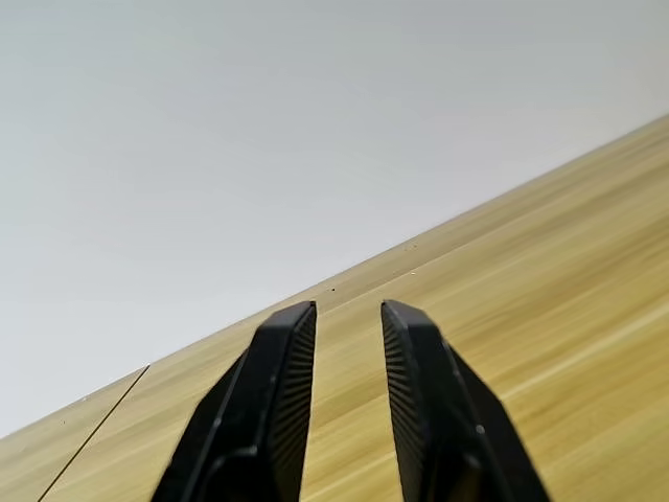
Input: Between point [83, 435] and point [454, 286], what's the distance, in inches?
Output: Around 22.1 inches, point to point.
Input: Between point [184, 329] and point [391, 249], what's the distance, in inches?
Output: Around 15.2 inches, point to point.
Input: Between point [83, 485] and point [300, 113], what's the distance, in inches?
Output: Around 20.6 inches, point to point.
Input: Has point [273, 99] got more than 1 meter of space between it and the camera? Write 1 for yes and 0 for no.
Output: 0
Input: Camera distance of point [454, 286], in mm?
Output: I'd say 401 millimeters.
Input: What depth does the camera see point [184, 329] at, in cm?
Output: Its depth is about 53.2 centimeters.
